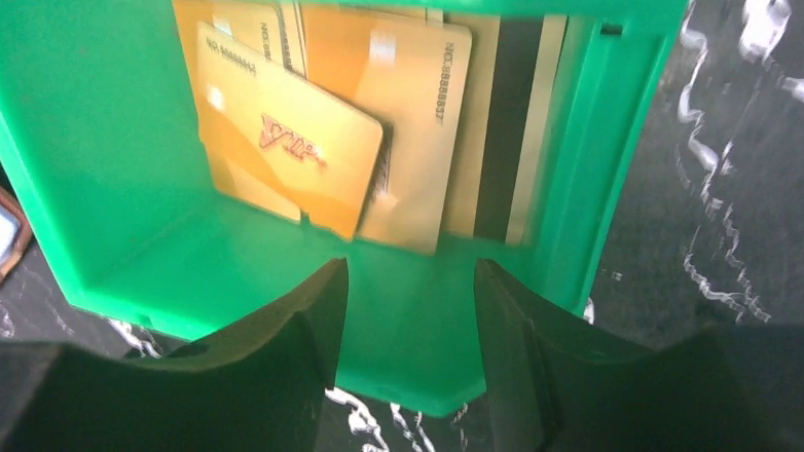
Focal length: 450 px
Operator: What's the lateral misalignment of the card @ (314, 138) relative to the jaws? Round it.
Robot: Left 3 centimetres
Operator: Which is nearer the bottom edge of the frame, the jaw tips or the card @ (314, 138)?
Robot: The jaw tips
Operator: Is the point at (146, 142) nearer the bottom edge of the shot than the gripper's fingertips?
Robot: No
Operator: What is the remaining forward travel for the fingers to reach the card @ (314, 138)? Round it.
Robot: Around 4 centimetres
